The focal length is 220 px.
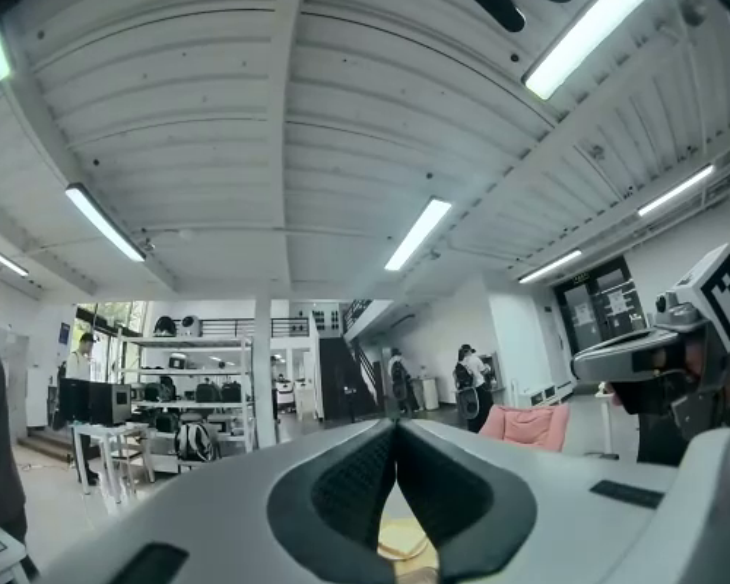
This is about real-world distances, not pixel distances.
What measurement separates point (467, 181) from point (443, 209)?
577 millimetres

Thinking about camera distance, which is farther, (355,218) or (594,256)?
(594,256)

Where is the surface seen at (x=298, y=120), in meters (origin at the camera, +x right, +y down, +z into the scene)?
(-0.497, -1.227, 1.374)

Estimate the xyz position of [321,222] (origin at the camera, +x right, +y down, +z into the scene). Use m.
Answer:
(-0.493, -0.787, 2.473)

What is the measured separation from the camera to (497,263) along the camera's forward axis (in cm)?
363.4

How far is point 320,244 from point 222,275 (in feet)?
5.843

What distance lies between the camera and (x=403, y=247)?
227.7 centimetres

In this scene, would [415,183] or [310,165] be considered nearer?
[310,165]

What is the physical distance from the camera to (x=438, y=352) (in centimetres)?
465.6

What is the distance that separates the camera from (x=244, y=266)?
3142mm

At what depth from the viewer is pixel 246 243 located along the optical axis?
2.641 m

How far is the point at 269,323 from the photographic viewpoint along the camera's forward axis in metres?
3.370

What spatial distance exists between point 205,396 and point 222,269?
1829 mm

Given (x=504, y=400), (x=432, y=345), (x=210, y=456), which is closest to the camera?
(x=210, y=456)

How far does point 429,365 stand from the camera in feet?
16.019

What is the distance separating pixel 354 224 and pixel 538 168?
2.009 metres

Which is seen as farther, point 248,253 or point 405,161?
point 248,253

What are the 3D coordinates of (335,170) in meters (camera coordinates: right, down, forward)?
(-0.275, -1.064, 1.826)

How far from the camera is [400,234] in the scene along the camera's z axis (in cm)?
277.5

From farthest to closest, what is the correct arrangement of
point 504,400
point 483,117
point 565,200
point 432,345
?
point 432,345 > point 504,400 > point 565,200 > point 483,117

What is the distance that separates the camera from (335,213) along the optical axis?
7.730 ft

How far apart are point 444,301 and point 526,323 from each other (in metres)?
1.770

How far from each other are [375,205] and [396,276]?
1839 millimetres
